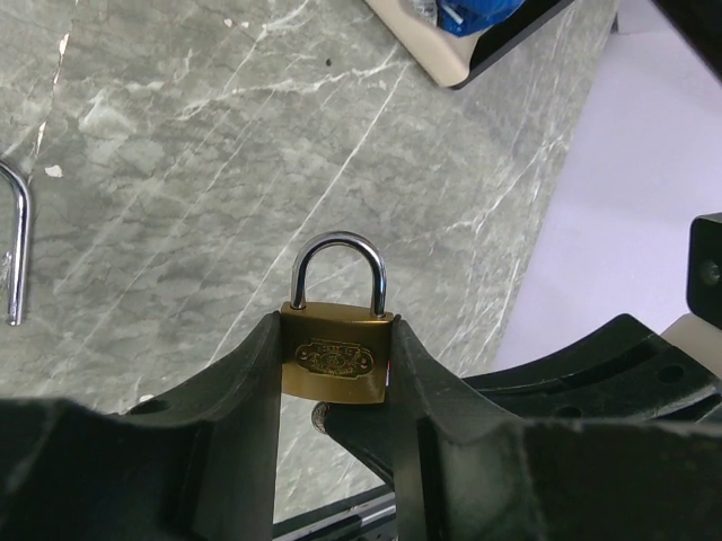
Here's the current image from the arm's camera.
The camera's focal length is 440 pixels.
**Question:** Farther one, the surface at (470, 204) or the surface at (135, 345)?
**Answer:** The surface at (470, 204).

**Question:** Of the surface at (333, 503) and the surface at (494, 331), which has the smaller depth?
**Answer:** The surface at (333, 503).

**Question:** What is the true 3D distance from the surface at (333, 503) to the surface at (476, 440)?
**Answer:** About 47.1cm.

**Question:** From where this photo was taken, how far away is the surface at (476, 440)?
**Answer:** About 4.4cm.

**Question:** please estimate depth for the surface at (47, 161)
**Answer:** About 20.3cm.

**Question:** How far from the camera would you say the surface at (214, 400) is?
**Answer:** About 7.8cm.

